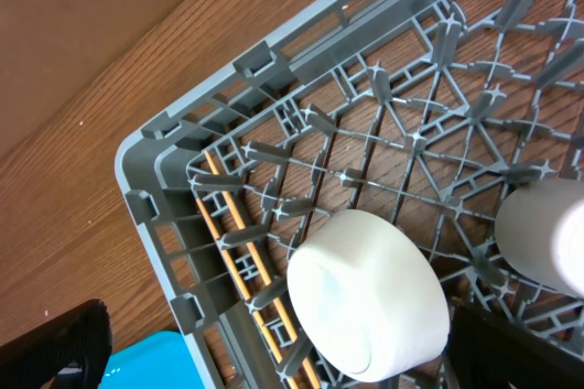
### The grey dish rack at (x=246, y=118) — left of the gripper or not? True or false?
true

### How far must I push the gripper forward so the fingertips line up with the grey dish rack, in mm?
271 mm

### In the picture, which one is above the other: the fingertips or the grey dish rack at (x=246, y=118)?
the grey dish rack at (x=246, y=118)

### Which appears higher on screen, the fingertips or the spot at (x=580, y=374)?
the fingertips

